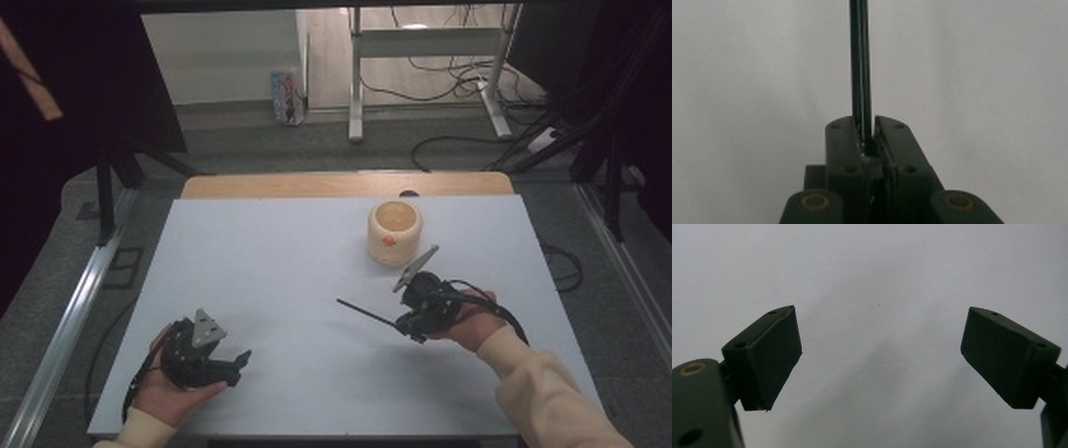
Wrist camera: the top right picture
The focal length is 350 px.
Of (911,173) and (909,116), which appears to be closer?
(911,173)

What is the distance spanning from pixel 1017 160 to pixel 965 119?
2.8 cm

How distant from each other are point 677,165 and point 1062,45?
18.8 cm

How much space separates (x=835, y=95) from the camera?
0.543 feet

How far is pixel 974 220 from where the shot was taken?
6.8 cm

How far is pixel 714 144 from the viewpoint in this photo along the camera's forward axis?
0.16 m

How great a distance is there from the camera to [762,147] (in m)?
0.16

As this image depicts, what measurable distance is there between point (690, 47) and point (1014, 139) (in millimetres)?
161

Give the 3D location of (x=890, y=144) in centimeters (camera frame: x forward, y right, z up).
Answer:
(9.3, 0.5, -0.9)

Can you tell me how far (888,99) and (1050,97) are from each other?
7.1cm

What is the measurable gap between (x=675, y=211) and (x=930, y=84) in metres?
0.14

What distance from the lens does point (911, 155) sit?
0.288 feet

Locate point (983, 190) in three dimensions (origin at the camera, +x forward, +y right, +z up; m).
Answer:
(0.157, 0.049, -0.035)

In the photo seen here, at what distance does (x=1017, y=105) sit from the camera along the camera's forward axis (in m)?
0.16

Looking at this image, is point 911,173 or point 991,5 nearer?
point 911,173

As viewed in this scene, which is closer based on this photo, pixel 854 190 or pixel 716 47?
pixel 854 190

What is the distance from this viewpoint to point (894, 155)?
0.09m

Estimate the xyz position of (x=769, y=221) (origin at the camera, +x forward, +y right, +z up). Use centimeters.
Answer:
(15.6, -4.7, -5.1)

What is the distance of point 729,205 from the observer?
15.7 centimetres

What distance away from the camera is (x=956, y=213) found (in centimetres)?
7.0
